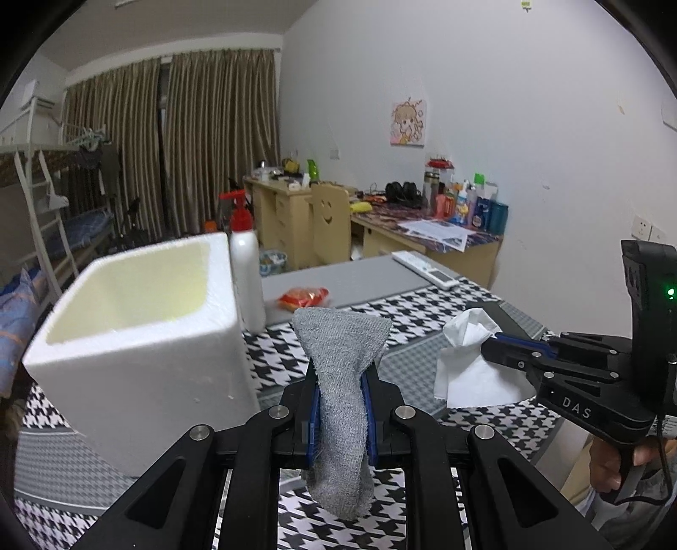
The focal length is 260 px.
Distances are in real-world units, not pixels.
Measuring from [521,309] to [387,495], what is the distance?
1.181m

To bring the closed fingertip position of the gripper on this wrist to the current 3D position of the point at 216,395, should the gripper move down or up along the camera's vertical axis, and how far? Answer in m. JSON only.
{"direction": "down", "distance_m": 0.027}

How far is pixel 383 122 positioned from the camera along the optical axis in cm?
148.7

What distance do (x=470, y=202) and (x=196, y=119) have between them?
136.93 inches

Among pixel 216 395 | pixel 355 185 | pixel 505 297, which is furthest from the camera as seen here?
pixel 355 185

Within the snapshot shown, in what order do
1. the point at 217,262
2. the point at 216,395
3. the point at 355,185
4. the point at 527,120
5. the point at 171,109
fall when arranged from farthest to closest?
the point at 171,109, the point at 355,185, the point at 527,120, the point at 217,262, the point at 216,395

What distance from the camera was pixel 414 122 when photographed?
1.272 meters

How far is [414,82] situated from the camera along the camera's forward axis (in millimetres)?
1146

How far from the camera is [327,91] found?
6.305 feet

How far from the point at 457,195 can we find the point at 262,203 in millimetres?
1957

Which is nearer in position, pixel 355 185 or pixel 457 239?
pixel 457 239

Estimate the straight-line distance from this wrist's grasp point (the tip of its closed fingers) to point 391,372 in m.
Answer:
0.204

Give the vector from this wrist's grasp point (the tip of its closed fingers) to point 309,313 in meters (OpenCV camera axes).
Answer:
(-0.017, -0.024, 0.013)

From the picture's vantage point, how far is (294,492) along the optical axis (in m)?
0.177

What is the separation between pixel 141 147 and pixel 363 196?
3.180 m

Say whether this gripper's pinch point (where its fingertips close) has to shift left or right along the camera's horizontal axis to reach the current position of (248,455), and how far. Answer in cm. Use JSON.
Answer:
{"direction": "left", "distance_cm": 2.4}

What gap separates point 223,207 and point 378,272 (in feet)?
10.262

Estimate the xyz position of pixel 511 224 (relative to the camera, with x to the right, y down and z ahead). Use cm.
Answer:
(78.6, -32.1, 98.3)

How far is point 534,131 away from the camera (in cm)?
72.0

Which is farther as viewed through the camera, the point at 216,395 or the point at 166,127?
the point at 166,127

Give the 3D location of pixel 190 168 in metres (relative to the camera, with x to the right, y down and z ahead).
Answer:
(-2.019, -1.689, 2.773)

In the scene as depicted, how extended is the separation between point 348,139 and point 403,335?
200.3cm

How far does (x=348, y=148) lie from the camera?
6.288 ft

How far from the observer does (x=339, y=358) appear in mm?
103

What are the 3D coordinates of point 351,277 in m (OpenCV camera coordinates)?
(0.023, -0.036, 0.541)

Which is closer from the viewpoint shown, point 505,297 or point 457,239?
point 457,239

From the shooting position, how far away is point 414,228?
92.1cm
